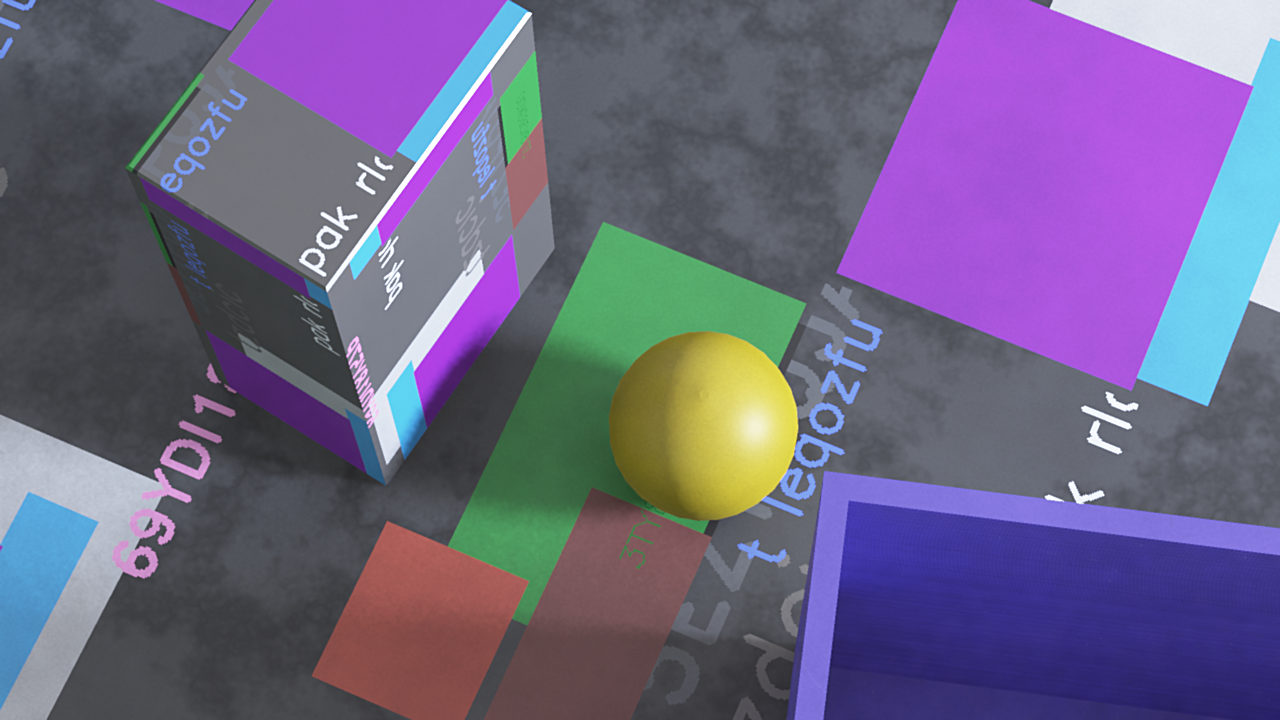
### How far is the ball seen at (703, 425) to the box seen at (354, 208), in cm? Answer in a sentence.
The box seen at (354, 208) lies at a distance from the ball seen at (703, 425) of about 14.4cm.

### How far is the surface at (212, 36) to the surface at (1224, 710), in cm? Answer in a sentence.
The surface at (1224, 710) lies at a distance from the surface at (212, 36) of about 38.7cm.

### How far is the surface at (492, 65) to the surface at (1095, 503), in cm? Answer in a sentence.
The surface at (1095, 503) lies at a distance from the surface at (492, 65) of about 25.2cm.

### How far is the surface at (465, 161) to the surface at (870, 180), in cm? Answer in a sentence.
The surface at (870, 180) lies at a distance from the surface at (465, 161) of about 18.7cm.

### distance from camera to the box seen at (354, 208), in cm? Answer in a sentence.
The picture puts the box seen at (354, 208) at a depth of 73.9cm.

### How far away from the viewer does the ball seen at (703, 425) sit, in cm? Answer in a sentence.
The estimated depth of the ball seen at (703, 425) from the camera is 83.3cm.

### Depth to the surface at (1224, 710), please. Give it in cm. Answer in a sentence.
The distance between the camera and the surface at (1224, 710) comes out to 84.7cm.

